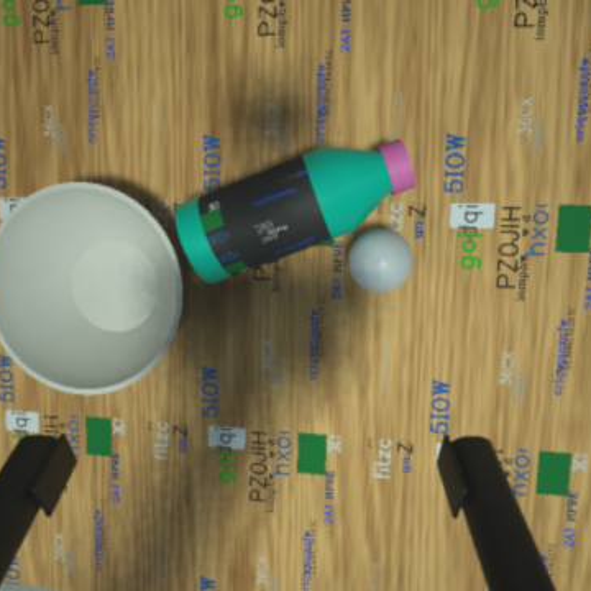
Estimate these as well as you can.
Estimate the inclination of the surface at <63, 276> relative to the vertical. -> 45 degrees
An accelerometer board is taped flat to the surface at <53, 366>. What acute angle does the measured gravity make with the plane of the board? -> 31 degrees
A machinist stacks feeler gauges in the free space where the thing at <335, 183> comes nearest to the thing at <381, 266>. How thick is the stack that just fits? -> 0.5cm
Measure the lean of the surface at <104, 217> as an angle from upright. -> 40 degrees
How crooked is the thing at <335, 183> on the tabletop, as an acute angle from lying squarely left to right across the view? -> 20 degrees
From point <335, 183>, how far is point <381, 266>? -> 5.5cm
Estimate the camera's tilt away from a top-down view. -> 9 degrees
